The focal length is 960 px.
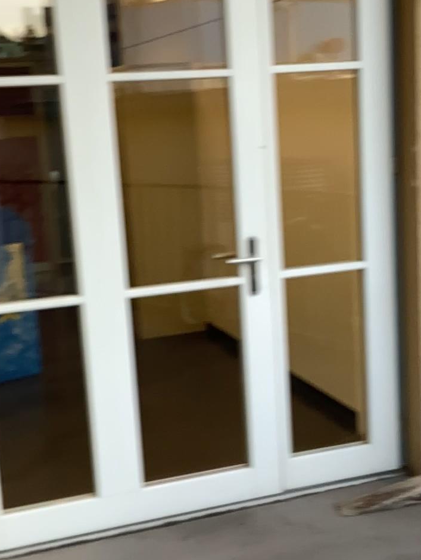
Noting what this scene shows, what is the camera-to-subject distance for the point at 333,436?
4.53 meters

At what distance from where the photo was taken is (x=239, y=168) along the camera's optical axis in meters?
3.63

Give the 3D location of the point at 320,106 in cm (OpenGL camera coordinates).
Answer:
(56, 88, -484)

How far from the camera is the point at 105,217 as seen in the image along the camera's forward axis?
136 inches

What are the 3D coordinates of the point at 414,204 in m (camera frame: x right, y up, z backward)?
(0.80, 0.30, -3.76)

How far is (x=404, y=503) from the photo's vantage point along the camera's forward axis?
370 centimetres

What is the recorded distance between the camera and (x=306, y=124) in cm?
491

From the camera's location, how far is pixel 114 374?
142 inches

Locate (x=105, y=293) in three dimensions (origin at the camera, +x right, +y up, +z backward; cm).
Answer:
(-38, -5, -351)

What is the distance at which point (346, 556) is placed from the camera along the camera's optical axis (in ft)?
10.8

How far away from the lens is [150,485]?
3769mm

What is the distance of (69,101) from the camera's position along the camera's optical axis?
3.29m
